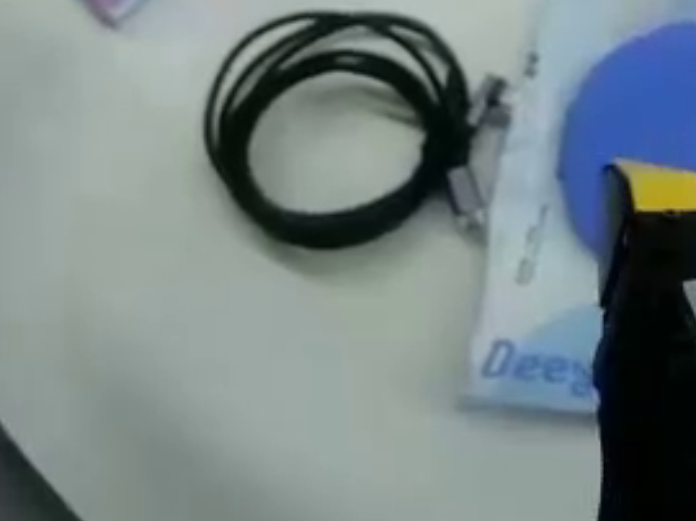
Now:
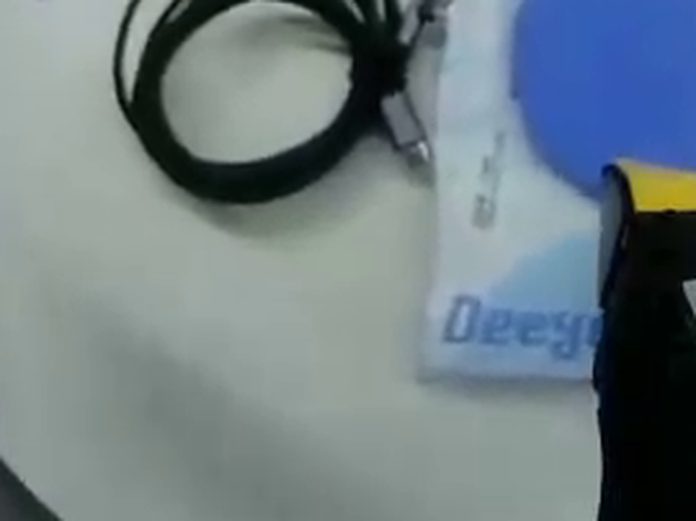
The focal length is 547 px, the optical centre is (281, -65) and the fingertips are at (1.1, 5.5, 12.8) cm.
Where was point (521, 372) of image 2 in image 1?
[544, 404]
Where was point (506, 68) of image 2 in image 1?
[555, 152]
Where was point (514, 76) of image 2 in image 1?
[561, 159]
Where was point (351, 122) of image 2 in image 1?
[419, 189]
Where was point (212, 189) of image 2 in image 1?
[286, 234]
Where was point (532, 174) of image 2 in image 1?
[567, 244]
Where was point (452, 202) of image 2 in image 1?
[499, 261]
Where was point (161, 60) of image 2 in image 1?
[251, 116]
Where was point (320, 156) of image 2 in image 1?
[387, 214]
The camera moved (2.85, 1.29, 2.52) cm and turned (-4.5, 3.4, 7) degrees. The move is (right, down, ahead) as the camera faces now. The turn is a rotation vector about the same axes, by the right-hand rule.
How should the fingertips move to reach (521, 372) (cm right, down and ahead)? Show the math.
In image 1: (544, 404)
Lens distortion: too large to triangulate
Estimated depth ≈ 9.1 cm
Right of the camera ≈ 5.8 cm
Down from the camera ≈ 10.6 cm
Offset = (right, down, depth) − fingertips = (5.8, 10.6, 9.1) − (1.1, 5.5, 12.8) = (4.7, 5.1, -3.7) cm
Between the fingers? no
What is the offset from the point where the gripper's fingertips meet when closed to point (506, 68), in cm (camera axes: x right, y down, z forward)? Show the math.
In image 1: (555, 152)
Lens distortion: too large to triangulate
Estimated depth ≈ 16.2 cm
Right of the camera ≈ 7.3 cm
Down from the camera ≈ 4.3 cm
Offset = (right, down, depth) − fingertips = (7.3, 4.3, 16.2) − (1.1, 5.5, 12.8) = (6.2, -1.2, 3.4) cm
Between the fingers? no
